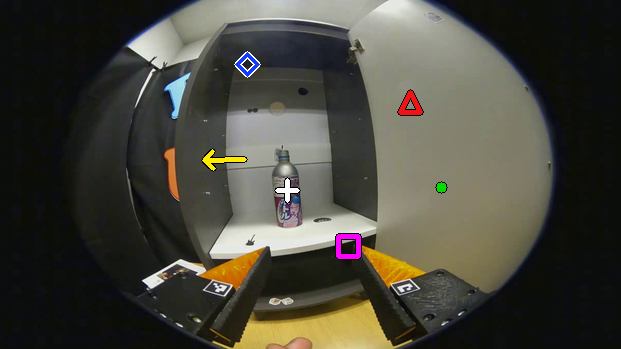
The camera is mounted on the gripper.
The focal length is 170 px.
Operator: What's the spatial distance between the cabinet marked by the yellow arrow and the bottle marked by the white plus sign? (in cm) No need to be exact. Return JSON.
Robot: {"estimate_cm": 19}
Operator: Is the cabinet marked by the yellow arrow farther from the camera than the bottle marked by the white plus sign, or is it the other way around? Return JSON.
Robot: {"estimate": "bottle"}
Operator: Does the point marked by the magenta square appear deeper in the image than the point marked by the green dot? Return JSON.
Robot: {"estimate": true}
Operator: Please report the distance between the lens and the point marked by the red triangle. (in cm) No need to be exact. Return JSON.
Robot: {"estimate_cm": 20}
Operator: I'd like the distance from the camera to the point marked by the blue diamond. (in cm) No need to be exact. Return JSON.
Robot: {"estimate_cm": 42}
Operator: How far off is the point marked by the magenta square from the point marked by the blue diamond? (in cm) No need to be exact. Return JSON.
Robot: {"estimate_cm": 78}
